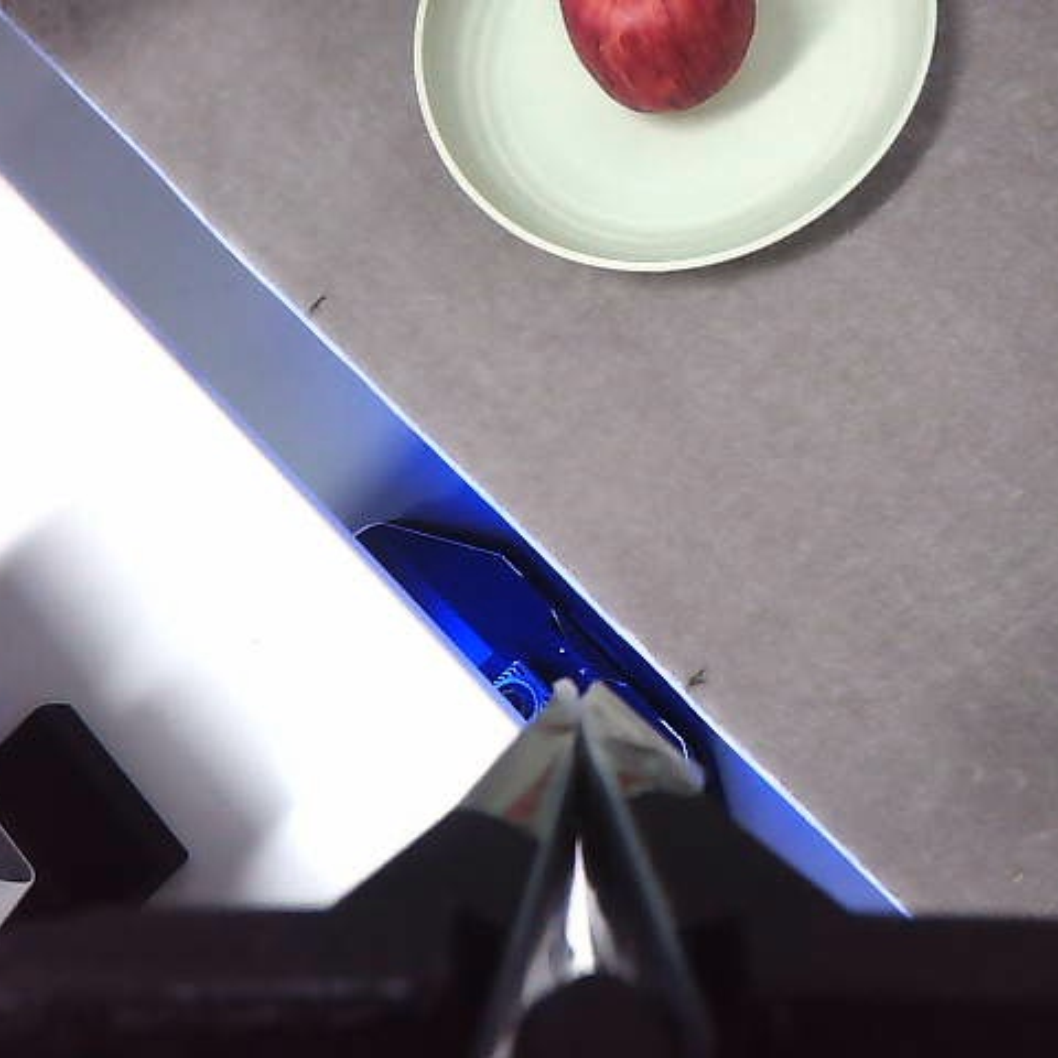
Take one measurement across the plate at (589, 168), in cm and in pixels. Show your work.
Physical span ≈ 17.9 cm
Edges: (433, 135), (895, 135)
Span in pixels = 895 - 433 = 462 px
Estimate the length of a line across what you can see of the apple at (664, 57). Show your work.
Physical span ≈ 6.1 cm
Edges: (580, 57), (743, 57)
Span in pixels = 743 - 580 = 163 px
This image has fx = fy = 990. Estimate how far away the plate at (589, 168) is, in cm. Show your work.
Depth = focal length * physical span / span in pixels = 990 * 17.9 / 462 = 38.4 cm
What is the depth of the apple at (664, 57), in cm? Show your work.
Depth = focal length * physical span / span in pixels = 990 * 6.1 / 163 = 37.0 cm
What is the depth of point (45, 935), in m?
0.056
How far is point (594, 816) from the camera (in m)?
0.110
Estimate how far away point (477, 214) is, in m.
0.414
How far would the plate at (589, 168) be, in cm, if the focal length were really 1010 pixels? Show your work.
Depth = focal length * physical span / span in pixels = 1010 * 17.9 / 462 = 39.1 cm
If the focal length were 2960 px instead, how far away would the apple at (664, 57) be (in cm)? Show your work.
Depth = focal length * physical span / span in pixels = 2960 * 6.1 / 163 = 110.8 cm
